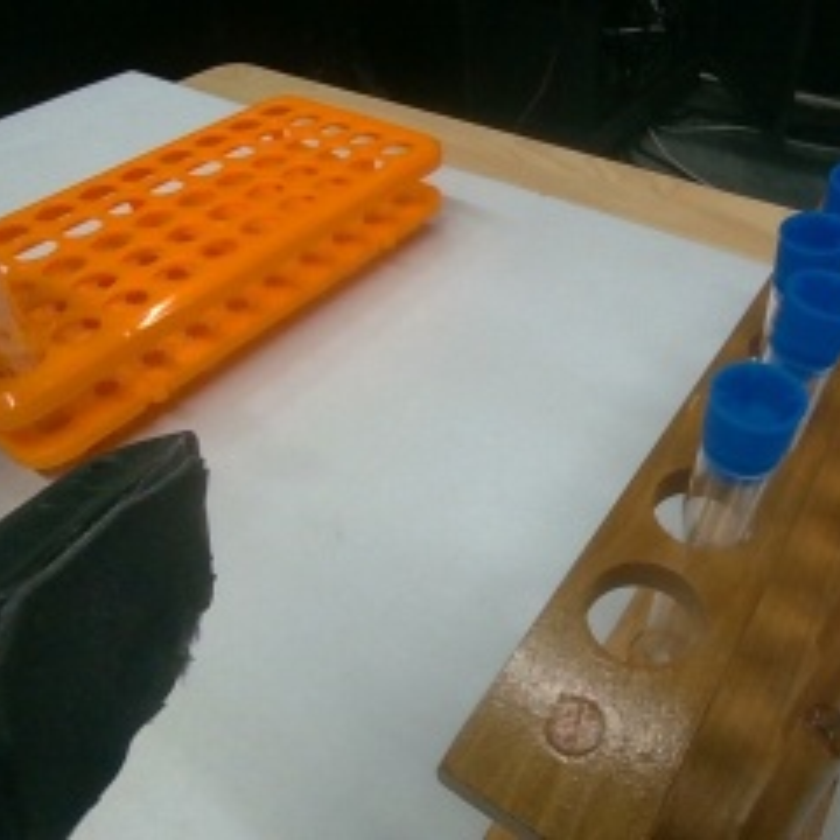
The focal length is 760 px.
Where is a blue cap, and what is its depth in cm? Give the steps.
Position in the image: (754, 397)
Opposite edges: (732, 475), (769, 365)
Size in pixels = sqrt((769 - 732)^2 + (475 - 365)^2) = 116 px
True size ≈ 2.0 cm
Distance = focal length * true size / size in pixels = 760 * 2.0 / 116 = 13.1 cm
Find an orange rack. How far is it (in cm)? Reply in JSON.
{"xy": [204, 239], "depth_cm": 32.4}
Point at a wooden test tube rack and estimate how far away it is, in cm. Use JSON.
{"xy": [610, 743], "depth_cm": 12.7}
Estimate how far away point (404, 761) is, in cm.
21.0
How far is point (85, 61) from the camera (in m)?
1.158
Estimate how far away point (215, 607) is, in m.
0.248
